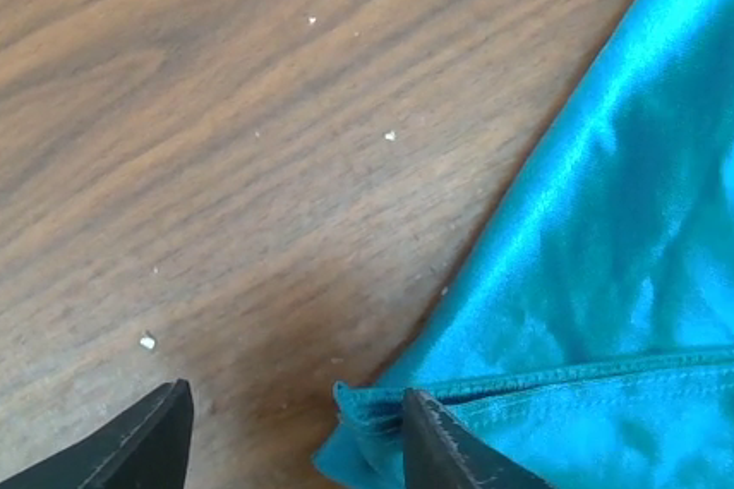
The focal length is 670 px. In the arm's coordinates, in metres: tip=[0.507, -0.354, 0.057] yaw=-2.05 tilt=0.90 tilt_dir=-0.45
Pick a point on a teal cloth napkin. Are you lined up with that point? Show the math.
Teal cloth napkin: pixel (647, 333)
Going straight down, the gripper lands at: (303, 389)
Gap right in the image ≈ 0.093 m
Gap up in the image ≈ 0.016 m
Image right, in the arm's axes = (cos(yaw), sin(yaw)) = (cos(-2.05), sin(-2.05)) = (-0.461, -0.887)
Image up, in the arm's axes = (-sin(yaw), cos(yaw)) = (0.887, -0.461)
Move = gap right * image right + gap up * image up = 0.093 * (-0.461, -0.887) + 0.016 * (0.887, -0.461) = (-0.029, -0.090) m
New position = tip + move = (0.507, -0.354) + (-0.029, -0.090) = (0.478, -0.444) m
Distance to move = sqrt((-0.029)^2 + (-0.090)^2) = 0.095 m
Lined up (within 0.02 m)? 0.095 >= 0.02, so no
